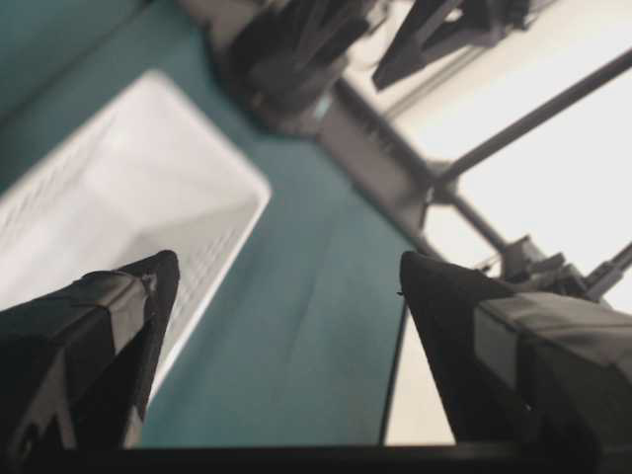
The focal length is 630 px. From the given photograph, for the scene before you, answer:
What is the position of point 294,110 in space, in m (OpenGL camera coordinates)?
(-0.012, 0.151, -0.772)

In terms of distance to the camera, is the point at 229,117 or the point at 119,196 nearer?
the point at 119,196

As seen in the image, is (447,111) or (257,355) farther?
(447,111)

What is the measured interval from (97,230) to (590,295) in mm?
605

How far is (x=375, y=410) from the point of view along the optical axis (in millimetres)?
661

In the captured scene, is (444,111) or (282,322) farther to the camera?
(444,111)

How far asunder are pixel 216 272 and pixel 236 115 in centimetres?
31.9

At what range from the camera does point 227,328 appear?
58.3 cm

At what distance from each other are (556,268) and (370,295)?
12.03 inches

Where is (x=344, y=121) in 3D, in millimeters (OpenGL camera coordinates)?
(56, 156, -881)

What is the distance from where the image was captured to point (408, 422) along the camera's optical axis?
692 mm

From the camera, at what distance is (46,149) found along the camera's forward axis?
21.06 inches

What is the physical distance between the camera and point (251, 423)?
1.810 feet

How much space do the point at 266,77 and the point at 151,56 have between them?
0.443 ft

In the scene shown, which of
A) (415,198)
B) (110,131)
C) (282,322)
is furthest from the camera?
(415,198)

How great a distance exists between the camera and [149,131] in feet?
1.70

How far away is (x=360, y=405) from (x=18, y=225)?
378mm

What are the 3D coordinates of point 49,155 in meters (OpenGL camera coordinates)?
(-0.217, 0.066, -0.534)

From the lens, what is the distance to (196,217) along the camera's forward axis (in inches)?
22.07

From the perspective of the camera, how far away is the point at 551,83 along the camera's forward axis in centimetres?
126.9

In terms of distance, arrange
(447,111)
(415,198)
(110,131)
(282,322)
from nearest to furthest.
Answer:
(110,131) → (282,322) → (415,198) → (447,111)

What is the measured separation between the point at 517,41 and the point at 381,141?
50.9 centimetres

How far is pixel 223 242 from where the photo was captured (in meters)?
0.50
